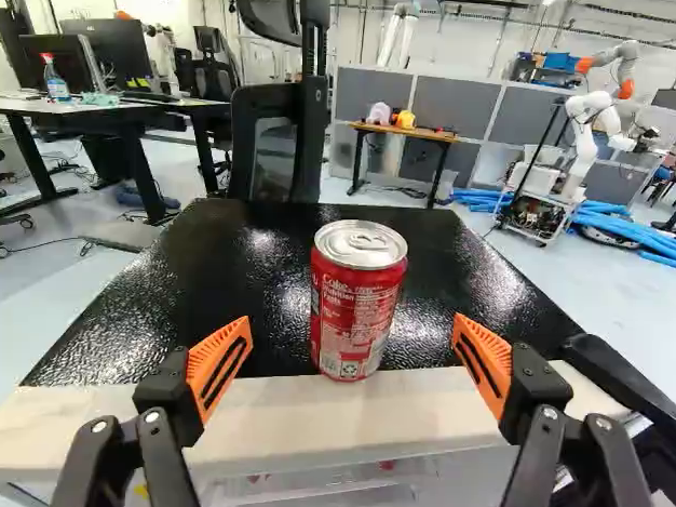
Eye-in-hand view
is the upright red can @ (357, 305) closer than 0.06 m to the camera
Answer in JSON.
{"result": false}
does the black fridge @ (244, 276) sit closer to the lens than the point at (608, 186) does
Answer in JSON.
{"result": true}
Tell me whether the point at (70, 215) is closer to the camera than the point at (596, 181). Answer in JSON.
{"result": true}
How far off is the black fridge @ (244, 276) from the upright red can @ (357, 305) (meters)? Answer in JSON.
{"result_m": 0.19}
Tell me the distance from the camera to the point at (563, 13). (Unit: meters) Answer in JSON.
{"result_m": 4.89}
